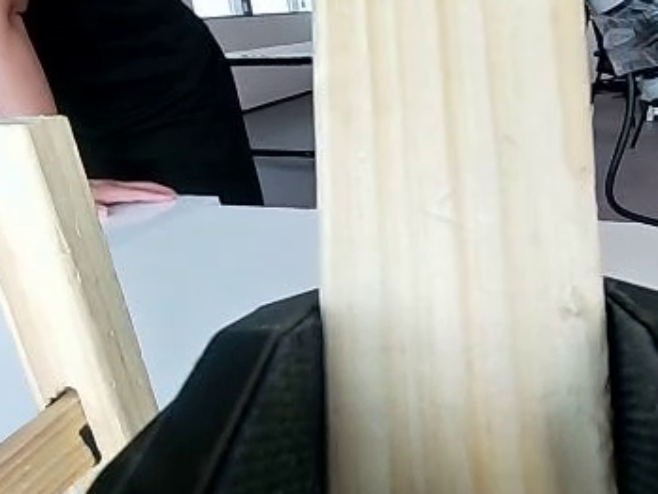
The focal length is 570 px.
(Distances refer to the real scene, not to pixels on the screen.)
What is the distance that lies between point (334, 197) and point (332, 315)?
0.060 ft

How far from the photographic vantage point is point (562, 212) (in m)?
0.078

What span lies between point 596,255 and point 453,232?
0.84 inches

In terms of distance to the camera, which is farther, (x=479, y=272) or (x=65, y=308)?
(x=65, y=308)

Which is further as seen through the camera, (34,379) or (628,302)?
(34,379)

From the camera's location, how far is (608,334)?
0.076m

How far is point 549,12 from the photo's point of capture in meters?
0.083

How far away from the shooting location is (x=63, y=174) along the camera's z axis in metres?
0.214

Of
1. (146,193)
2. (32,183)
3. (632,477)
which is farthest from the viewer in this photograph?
(146,193)

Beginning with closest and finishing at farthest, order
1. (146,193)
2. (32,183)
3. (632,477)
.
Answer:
(632,477) < (32,183) < (146,193)

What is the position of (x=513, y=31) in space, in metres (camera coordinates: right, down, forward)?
(0.028, -0.033, 0.084)

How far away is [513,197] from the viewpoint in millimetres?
81

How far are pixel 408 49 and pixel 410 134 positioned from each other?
0.53 inches

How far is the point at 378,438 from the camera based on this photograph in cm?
8.1

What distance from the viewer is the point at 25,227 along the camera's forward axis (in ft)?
0.702

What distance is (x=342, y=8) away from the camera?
93 millimetres

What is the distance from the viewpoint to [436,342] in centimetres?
8.1

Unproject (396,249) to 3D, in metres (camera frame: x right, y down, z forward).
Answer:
(0.010, 0.000, 0.085)

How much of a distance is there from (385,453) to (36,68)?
0.953 meters

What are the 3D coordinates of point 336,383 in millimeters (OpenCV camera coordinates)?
(1, 20, 84)

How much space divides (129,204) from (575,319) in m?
0.921

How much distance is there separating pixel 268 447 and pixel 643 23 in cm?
28.0

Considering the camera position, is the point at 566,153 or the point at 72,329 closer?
the point at 566,153
